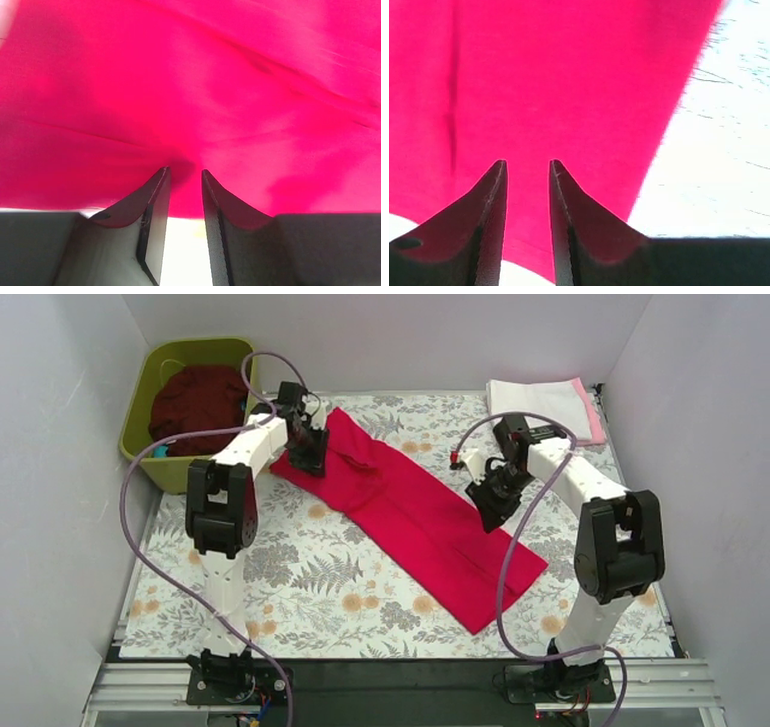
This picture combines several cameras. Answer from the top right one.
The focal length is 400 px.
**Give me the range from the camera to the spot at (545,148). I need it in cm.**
22 cm

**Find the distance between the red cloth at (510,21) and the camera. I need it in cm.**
18 cm

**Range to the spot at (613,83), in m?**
0.20 m

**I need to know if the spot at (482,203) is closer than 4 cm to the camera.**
nope

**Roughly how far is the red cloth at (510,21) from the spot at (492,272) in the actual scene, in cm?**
12 cm

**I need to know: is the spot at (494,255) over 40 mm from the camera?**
yep

